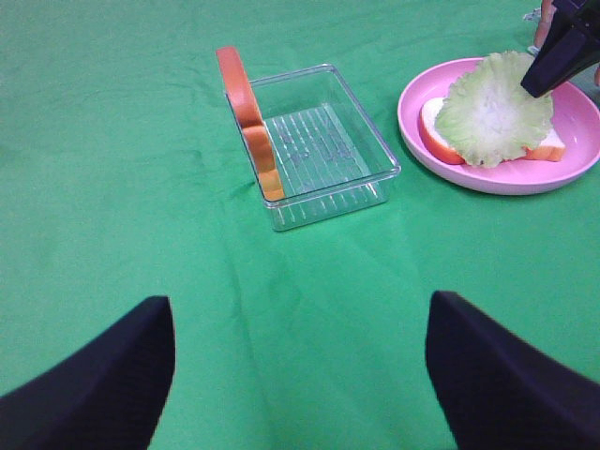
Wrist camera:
Suppose two copies of the lettuce slid sideways at the same speed in opposite directions. Which way, right or left, is the one that exits the photo first going? right
To get the lettuce centred in the shot as soon as possible, should the camera turn right or left? right
